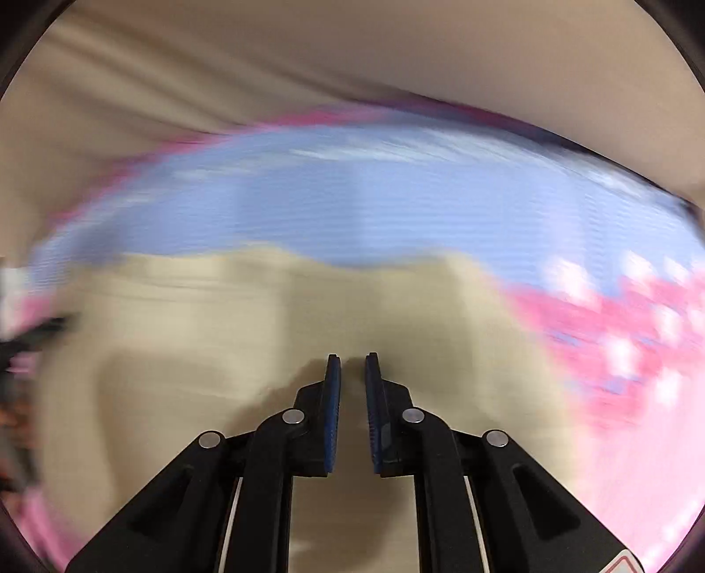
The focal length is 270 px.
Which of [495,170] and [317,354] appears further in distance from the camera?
[495,170]

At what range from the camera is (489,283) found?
0.559 ft

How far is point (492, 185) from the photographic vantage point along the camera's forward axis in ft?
0.67

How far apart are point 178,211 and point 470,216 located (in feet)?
0.90

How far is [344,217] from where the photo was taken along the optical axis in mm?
203

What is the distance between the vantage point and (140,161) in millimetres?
304

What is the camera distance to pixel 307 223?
0.20 m

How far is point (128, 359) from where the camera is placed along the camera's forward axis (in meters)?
0.16

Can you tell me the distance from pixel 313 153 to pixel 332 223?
0.10 metres

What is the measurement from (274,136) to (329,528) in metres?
0.36

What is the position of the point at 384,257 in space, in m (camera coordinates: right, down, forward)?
(0.021, -0.027, 0.186)

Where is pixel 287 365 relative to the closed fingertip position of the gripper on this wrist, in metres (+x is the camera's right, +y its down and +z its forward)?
(-0.041, 0.004, 0.027)

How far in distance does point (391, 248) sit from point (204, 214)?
0.17 m

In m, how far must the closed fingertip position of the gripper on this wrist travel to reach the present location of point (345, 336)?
0.03

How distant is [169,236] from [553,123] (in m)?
0.40

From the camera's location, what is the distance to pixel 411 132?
9.75 inches

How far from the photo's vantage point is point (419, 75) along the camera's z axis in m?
0.18

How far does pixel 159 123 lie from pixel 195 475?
0.41 meters

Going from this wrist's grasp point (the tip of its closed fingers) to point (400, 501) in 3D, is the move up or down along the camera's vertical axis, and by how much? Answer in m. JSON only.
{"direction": "down", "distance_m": 0.079}

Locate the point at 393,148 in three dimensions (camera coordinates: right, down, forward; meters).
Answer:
(0.039, -0.146, 0.239)

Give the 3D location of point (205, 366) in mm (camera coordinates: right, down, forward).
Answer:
(-99, 46, 159)

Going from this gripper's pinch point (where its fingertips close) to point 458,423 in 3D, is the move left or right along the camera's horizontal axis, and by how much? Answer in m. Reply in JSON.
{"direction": "right", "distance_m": 0.058}

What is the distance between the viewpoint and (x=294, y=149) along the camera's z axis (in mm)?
252

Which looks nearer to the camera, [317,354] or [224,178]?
[317,354]
